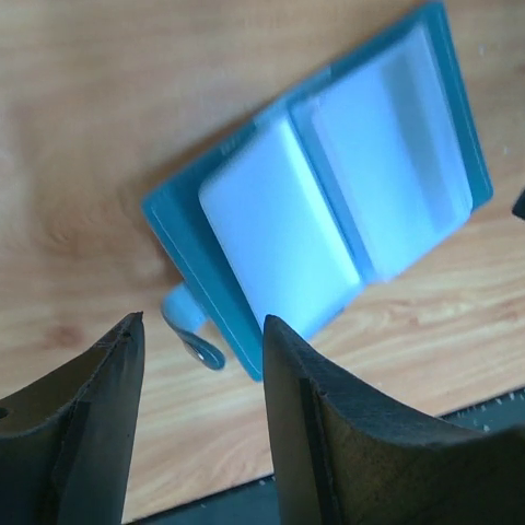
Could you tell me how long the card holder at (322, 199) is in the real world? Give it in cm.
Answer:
Somewhere around 17.3 centimetres.
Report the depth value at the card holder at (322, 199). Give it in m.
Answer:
Roughly 0.205 metres from the viewpoint.
